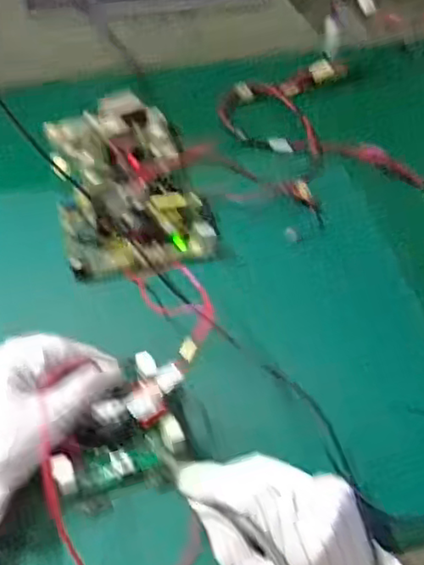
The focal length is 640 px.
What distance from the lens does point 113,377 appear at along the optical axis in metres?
0.451

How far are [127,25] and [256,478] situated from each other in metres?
0.504

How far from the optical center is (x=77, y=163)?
60.4cm

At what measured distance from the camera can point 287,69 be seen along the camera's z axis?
72.6 centimetres

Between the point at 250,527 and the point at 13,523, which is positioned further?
the point at 13,523

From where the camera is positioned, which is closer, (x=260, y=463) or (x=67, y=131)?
(x=260, y=463)

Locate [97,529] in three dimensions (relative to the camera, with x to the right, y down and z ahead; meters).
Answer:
(-0.075, 0.161, 0.433)

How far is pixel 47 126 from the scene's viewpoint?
24.81 inches

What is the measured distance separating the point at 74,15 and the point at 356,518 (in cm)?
53.9

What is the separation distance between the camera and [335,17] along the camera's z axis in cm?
71.9

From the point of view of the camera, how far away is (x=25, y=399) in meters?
0.401

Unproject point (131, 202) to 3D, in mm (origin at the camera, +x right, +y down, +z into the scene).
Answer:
(-72, -73, 573)

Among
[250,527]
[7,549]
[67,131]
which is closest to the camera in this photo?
[250,527]

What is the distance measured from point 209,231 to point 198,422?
15.7cm

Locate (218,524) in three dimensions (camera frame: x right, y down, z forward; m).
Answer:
(0.004, 0.140, 0.385)

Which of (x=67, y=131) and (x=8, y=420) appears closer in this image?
(x=8, y=420)

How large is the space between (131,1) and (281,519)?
533 millimetres

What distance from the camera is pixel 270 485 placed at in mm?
380

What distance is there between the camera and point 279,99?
0.696 m

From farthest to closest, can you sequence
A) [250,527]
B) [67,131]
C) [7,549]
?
[67,131] > [7,549] > [250,527]

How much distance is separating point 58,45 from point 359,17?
338 millimetres

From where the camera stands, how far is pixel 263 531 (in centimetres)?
36.5

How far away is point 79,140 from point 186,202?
13.8cm
